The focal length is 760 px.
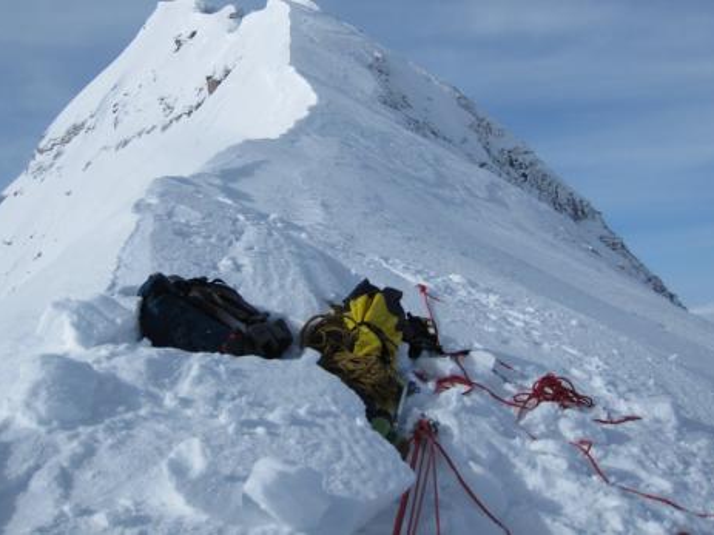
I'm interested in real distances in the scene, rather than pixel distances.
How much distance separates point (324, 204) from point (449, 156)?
7.59 metres

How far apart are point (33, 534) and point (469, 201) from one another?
10762mm

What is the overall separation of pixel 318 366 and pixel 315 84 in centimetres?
1455

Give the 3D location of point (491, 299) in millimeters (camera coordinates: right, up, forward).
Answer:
(1194, -289, 6863)

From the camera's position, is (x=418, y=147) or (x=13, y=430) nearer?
(x=13, y=430)

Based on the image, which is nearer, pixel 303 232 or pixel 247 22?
pixel 303 232

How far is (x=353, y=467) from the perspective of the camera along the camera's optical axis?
10.5ft

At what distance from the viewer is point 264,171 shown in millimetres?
10064

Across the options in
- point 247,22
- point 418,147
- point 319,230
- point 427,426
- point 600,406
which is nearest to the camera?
point 427,426

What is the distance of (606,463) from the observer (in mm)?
4163

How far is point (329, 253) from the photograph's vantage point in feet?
22.5

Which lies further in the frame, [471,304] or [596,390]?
[471,304]

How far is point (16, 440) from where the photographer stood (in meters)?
3.04

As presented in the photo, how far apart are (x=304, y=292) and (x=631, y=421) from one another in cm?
226

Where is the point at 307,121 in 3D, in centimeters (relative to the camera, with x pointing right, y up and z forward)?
(-91, 269, 1397)

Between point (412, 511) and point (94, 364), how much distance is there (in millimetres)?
1649

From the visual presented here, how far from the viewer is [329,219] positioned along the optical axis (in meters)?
8.31

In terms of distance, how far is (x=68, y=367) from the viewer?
131 inches

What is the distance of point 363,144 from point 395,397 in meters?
9.58

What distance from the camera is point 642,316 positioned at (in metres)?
8.65

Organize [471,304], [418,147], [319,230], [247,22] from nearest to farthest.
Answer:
[471,304], [319,230], [418,147], [247,22]

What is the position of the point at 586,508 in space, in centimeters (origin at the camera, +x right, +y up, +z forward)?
(111, -116, 373)

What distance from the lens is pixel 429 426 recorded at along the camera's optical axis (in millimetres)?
3951
